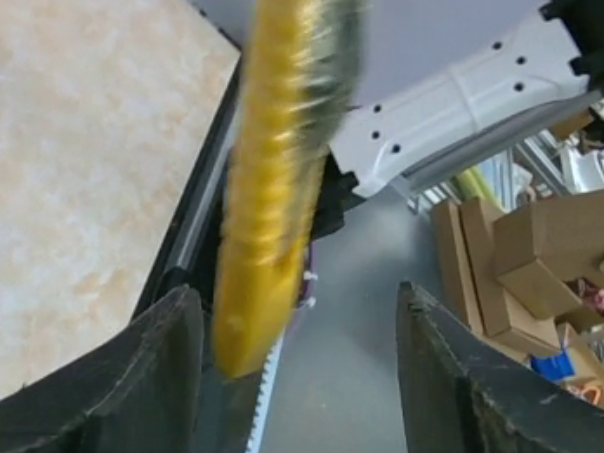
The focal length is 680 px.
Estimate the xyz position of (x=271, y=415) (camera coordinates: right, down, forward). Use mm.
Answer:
(-27, 164, 590)

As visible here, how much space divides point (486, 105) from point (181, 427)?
42.7cm

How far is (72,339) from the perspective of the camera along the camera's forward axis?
18.99 inches

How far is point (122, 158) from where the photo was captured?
588mm

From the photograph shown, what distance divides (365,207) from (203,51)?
0.27 meters

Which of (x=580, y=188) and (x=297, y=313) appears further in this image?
(x=580, y=188)

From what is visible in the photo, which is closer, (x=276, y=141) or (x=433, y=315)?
(x=276, y=141)

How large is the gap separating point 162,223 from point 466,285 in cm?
45.5

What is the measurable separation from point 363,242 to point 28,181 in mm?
420

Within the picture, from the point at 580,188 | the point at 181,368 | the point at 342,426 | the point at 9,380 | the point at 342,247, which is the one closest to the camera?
the point at 181,368

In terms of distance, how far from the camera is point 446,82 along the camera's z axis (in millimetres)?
517

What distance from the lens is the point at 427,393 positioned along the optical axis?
12.0 cm

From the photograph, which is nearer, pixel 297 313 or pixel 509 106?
pixel 509 106

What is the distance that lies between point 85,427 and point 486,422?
47 mm

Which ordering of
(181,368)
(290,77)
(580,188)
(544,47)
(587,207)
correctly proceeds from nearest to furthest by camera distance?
(290,77) < (181,368) < (544,47) < (587,207) < (580,188)

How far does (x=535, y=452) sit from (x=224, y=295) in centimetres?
5.3

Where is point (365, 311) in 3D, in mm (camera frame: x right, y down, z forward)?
(70, 94, 760)

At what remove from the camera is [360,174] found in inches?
20.87

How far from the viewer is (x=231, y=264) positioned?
102 mm

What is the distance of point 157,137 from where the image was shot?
63.1 centimetres

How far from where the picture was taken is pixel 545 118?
2.706ft

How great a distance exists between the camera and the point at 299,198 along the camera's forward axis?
10.3 centimetres

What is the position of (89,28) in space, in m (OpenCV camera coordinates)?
(-0.198, -0.184, 0.623)
